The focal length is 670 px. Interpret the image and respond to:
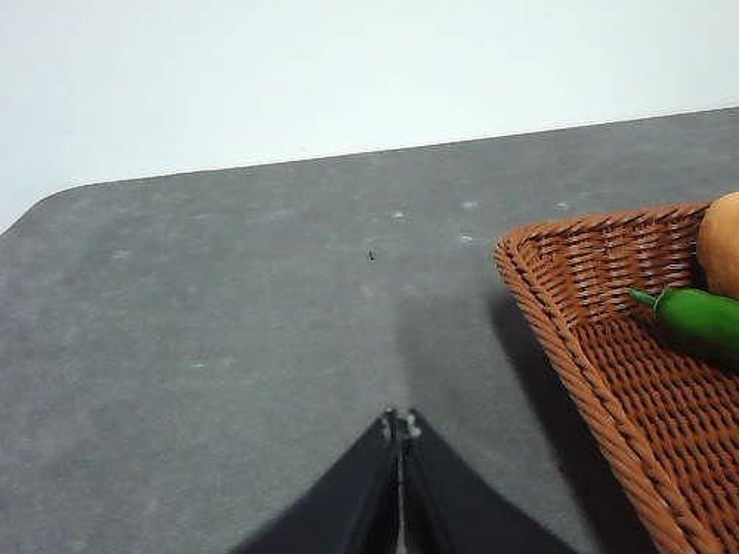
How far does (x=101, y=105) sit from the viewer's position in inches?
29.06

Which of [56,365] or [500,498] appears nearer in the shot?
[500,498]

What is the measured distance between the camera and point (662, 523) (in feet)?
0.632

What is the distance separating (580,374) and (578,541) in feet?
0.226

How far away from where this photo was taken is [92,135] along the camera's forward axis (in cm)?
75.1

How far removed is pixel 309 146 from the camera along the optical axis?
0.777 meters

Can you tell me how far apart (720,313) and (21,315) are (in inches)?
18.18

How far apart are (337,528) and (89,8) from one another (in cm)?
73.4

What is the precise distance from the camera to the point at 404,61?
0.744 m

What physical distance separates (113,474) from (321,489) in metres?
0.274

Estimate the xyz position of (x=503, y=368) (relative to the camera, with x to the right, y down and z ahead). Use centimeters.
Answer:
(7.6, 5.2, 37.7)

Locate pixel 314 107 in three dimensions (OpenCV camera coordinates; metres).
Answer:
(-0.061, -0.189, 0.757)

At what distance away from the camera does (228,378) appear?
399 mm

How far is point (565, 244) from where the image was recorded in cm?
38.6

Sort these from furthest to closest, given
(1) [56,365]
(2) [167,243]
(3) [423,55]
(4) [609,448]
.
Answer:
(3) [423,55] → (2) [167,243] → (1) [56,365] → (4) [609,448]

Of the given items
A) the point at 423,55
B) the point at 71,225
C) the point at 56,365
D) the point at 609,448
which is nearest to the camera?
the point at 609,448

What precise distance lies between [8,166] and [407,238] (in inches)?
18.87

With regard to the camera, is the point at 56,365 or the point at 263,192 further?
the point at 263,192

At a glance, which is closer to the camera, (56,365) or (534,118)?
(56,365)

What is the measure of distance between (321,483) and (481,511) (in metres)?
0.024

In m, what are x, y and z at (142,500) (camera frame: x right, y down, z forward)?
(-0.106, 0.104, 0.317)

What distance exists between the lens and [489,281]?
47.1 centimetres

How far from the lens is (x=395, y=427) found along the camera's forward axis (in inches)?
4.72
